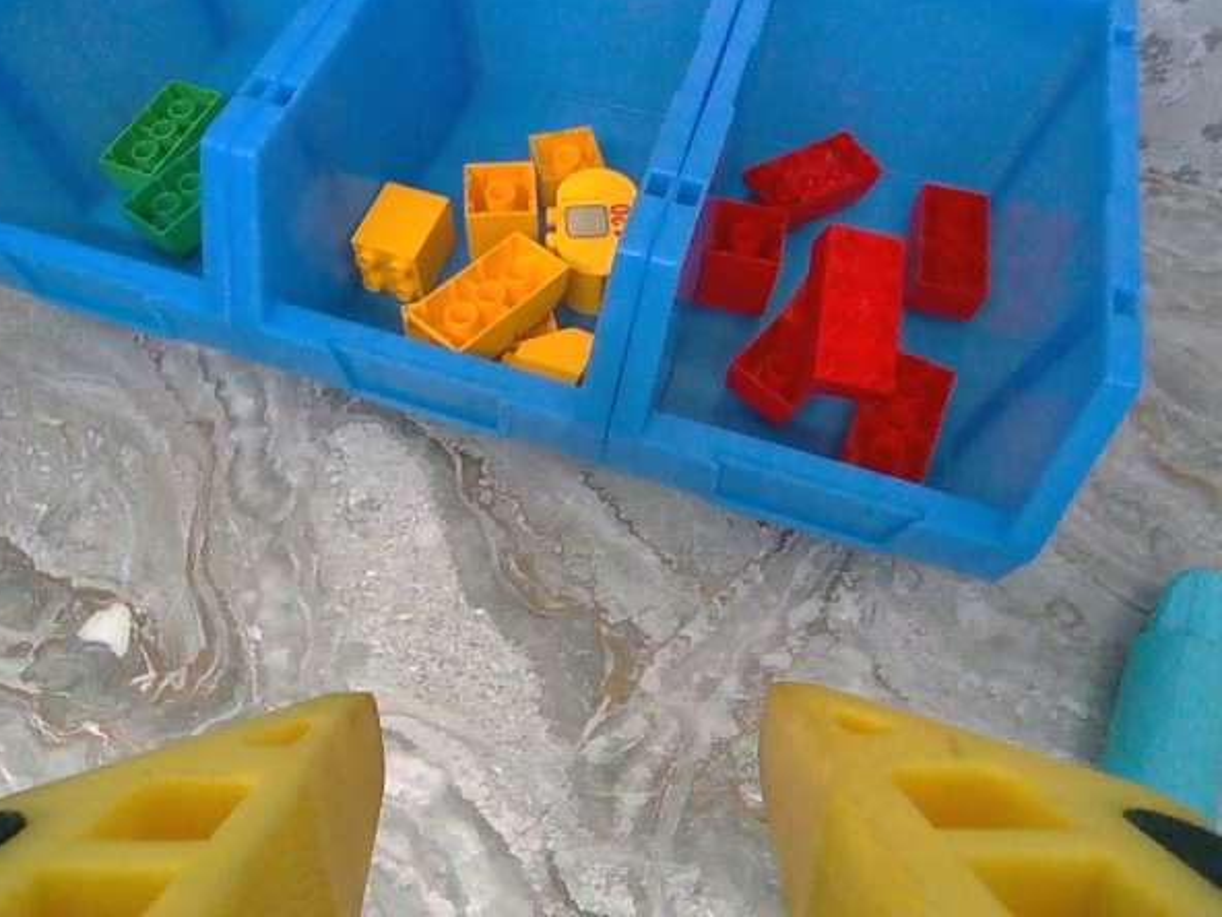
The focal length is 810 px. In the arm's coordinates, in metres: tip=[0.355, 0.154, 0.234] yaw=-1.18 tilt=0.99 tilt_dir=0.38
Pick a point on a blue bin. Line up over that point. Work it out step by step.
Blue bin: at (442, 372)
Going straight down, the gripper lands at: (569, 848)
Gap right in the picture ≈ -0.045 m
Gap up in the picture ≈ 0.156 m
Picture right, in the arm's axes = (cos(yaw), sin(yaw)) = (cos(-1.18), sin(-1.18)) = (0.381, -0.925)
Picture up, in the arm's axes = (-sin(yaw), cos(yaw)) = (0.925, 0.381)
Move = gap right * picture right + gap up * picture up = -0.045 * (0.381, -0.925) + 0.156 * (0.925, 0.381) = (0.127, 0.101) m
New position = tip + move = (0.355, 0.154) + (0.127, 0.101) = (0.482, 0.255) m
Distance to move = sqrt(0.127^2 + 0.101^2) = 0.162 m
Lined up already (within 0.02 m)? 0.162 >= 0.02, so no
